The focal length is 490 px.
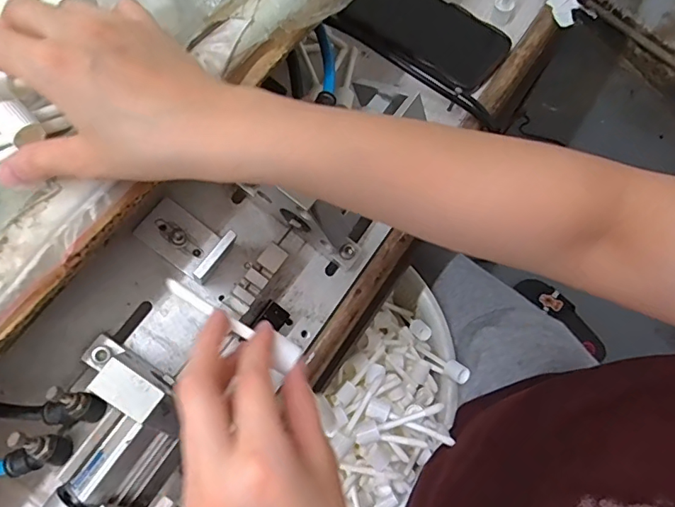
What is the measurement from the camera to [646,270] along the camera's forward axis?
0.240 m

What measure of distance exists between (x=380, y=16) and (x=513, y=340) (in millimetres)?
366

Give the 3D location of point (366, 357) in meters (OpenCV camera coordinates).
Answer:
(0.030, 0.106, 0.508)

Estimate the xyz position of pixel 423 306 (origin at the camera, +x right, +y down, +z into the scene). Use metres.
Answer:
(0.102, 0.062, 0.577)

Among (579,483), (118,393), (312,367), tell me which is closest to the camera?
(579,483)

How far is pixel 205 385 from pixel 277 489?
57 millimetres

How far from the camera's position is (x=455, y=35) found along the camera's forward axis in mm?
486

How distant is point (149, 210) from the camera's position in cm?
34.8

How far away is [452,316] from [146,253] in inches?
13.98

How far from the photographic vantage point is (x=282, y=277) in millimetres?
375

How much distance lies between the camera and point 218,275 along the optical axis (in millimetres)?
361

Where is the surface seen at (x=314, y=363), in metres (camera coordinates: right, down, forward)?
(-0.017, 0.084, 0.377)

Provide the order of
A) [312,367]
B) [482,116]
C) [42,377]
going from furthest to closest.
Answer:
[482,116] → [312,367] → [42,377]

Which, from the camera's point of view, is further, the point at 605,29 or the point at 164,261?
the point at 605,29

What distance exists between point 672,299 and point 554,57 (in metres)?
1.383

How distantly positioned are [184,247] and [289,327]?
97mm

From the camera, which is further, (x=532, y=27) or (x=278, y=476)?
(x=532, y=27)

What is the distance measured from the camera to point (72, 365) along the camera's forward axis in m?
0.331

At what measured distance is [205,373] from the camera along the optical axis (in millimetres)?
233

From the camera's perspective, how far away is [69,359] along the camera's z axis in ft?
1.082

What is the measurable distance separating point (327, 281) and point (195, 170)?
0.174 meters

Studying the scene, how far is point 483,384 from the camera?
1.654ft

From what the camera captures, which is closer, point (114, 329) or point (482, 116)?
point (114, 329)
